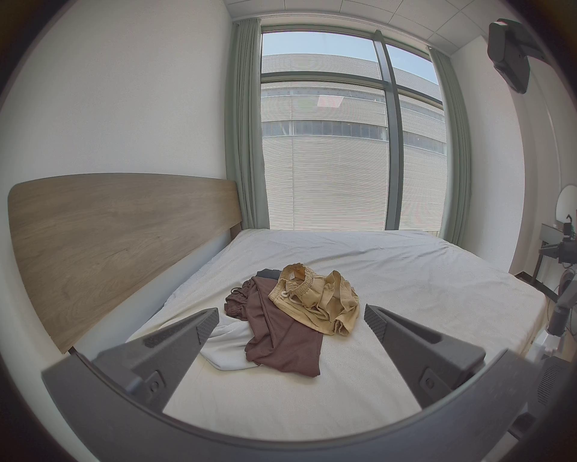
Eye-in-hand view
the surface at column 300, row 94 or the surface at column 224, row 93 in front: surface at column 224, row 93
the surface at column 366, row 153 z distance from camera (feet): 5
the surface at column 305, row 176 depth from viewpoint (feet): 5
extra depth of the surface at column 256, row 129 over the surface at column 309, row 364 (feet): 3
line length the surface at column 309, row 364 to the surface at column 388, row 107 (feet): 7
